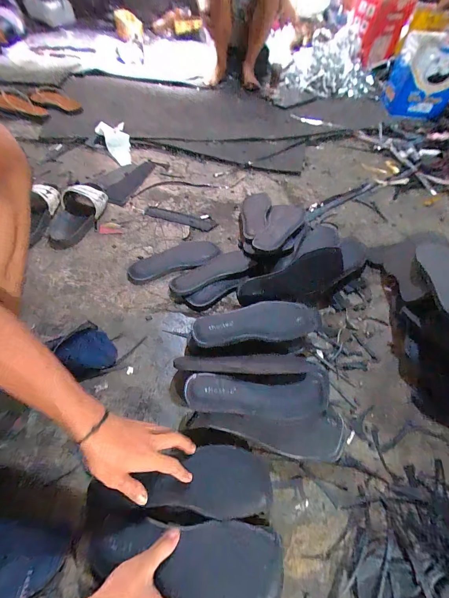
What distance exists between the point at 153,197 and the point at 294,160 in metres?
0.552

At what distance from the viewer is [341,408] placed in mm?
524

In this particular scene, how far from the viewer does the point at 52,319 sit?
588 mm

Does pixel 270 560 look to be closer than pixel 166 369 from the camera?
Yes

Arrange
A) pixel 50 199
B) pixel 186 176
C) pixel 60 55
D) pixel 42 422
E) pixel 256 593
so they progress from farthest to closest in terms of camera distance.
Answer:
pixel 60 55 > pixel 186 176 > pixel 50 199 > pixel 42 422 > pixel 256 593

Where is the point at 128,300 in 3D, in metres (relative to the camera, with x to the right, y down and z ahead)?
(-0.225, 0.004, 0.637)

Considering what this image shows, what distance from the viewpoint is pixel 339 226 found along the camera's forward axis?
0.860 meters

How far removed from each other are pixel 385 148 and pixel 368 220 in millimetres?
440

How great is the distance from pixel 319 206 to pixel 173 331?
663 mm

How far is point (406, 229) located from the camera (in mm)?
844

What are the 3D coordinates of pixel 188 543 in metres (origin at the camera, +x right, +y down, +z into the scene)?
(-0.050, 0.341, 0.378)

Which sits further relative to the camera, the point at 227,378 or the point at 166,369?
the point at 166,369

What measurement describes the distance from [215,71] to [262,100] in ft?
1.915

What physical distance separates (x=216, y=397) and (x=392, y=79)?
1640 mm

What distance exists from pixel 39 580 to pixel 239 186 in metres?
1.031

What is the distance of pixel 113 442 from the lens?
344 millimetres

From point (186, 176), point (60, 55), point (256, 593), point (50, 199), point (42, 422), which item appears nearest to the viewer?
point (256, 593)

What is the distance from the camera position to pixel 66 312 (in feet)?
1.987

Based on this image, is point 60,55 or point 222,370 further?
point 60,55

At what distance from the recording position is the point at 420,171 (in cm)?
98.8

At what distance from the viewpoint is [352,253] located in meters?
0.762

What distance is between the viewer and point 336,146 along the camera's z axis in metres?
1.101

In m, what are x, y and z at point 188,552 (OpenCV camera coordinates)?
(-0.049, 0.347, 0.372)
